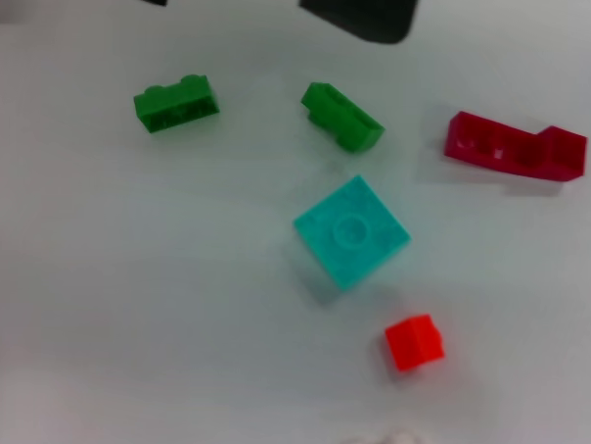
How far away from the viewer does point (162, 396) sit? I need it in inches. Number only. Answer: 9
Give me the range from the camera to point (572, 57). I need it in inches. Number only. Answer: 10
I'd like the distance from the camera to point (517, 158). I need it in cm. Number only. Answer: 23
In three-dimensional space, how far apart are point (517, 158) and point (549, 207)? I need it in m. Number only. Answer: 0.02
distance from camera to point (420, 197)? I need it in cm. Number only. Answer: 24
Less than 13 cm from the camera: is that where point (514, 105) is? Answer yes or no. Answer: No
